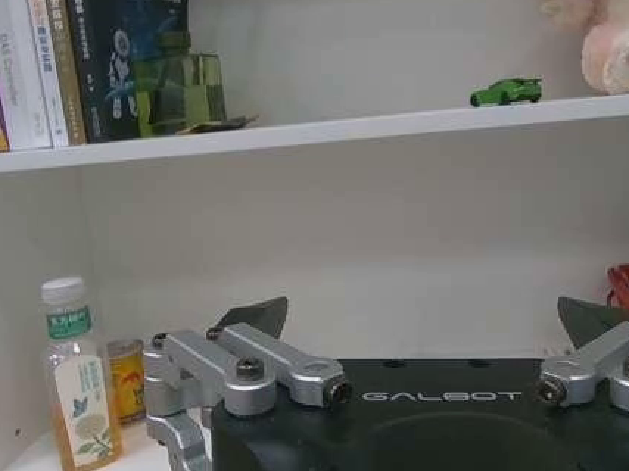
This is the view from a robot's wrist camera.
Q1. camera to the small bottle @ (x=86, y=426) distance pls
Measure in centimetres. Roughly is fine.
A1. About 61 cm from the camera.

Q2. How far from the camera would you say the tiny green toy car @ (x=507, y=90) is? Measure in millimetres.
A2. I'd estimate 544 mm.

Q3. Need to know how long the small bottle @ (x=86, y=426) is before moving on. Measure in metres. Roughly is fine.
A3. Approximately 0.21 m.

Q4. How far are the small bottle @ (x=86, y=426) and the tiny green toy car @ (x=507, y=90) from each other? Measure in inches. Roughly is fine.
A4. It comes to 22 in.

